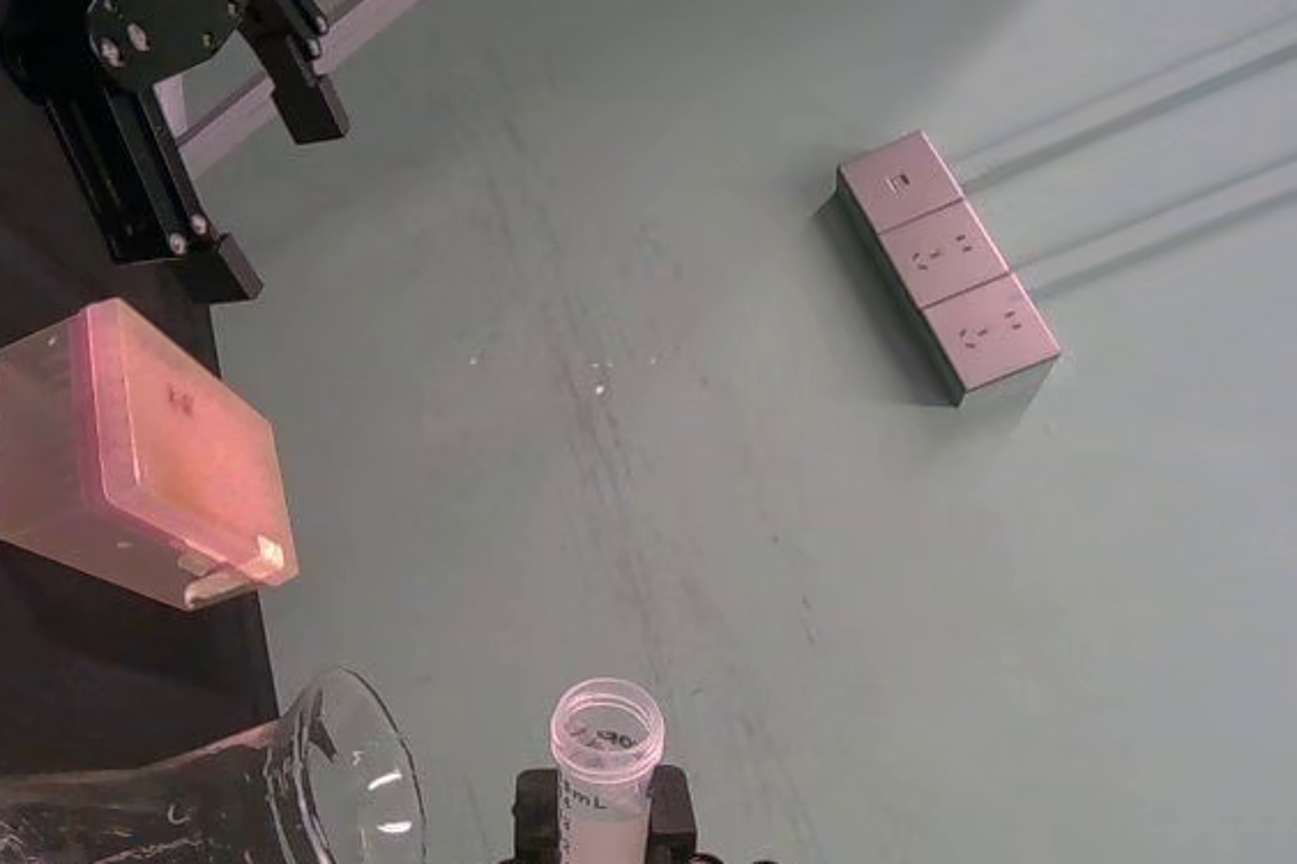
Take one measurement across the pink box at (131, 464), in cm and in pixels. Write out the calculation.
Real span ≈ 11.9 cm
Edge pixels: (101, 302), (157, 596)
Apparent span = √((157 − 101)² + (596 − 302)²) = 299 px
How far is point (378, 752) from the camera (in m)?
0.167
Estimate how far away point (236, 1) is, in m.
0.224
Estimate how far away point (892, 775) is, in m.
0.695
